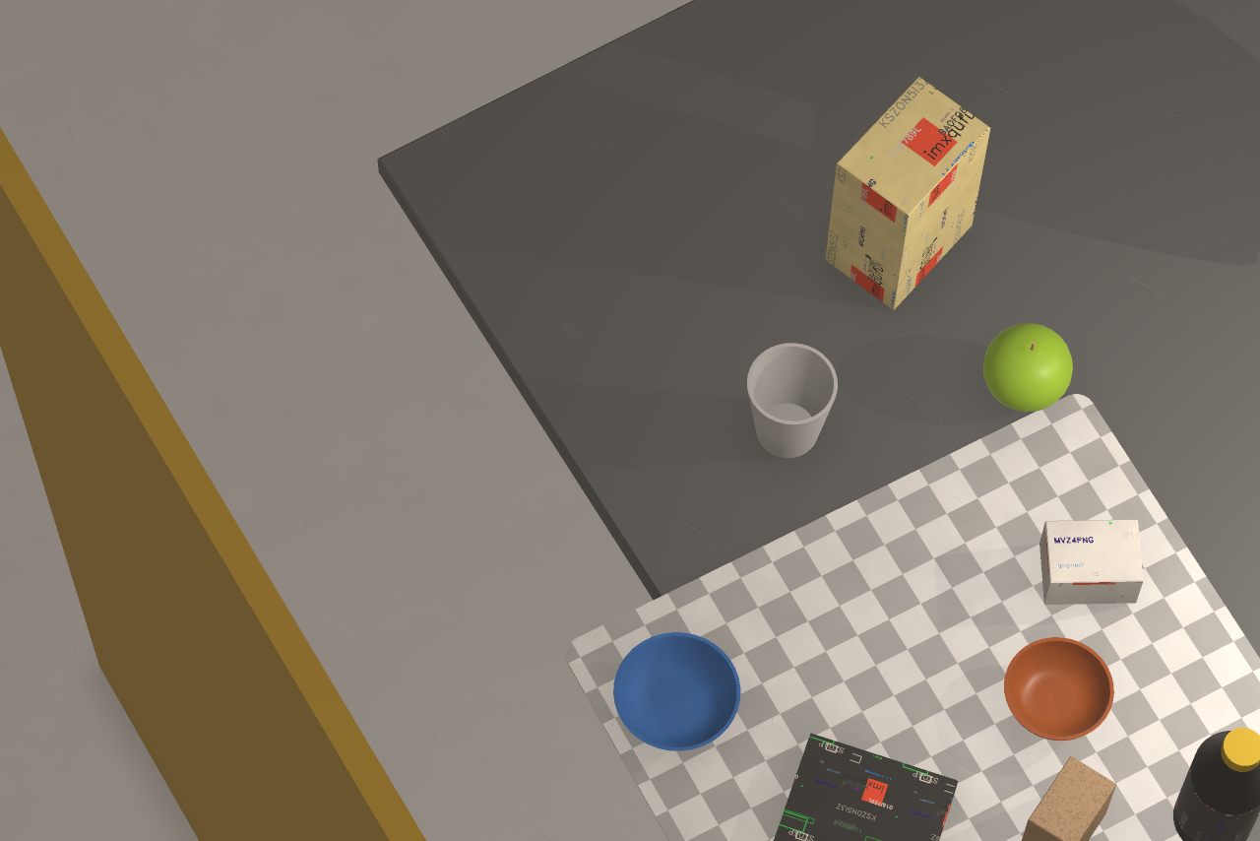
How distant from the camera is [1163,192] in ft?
10.439

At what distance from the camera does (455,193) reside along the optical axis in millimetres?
3175

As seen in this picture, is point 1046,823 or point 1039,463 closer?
point 1046,823

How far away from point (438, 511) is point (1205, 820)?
1.172m

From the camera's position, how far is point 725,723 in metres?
2.942

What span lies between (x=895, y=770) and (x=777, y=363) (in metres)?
0.341

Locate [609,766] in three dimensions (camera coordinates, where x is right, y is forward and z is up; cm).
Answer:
(-2.0, 372.4, -33.8)

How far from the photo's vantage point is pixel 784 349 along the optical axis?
3023 mm

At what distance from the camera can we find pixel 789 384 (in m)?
3.067

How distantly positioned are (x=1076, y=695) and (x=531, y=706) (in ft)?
2.929

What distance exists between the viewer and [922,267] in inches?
122.84

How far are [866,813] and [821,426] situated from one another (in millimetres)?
319

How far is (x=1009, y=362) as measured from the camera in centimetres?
304.1

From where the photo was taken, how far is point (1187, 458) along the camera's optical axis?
3076mm

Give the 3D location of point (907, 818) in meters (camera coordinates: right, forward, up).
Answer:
(0.212, 2.921, -0.305)

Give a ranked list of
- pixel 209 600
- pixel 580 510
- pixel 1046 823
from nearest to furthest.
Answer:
pixel 209 600 → pixel 1046 823 → pixel 580 510
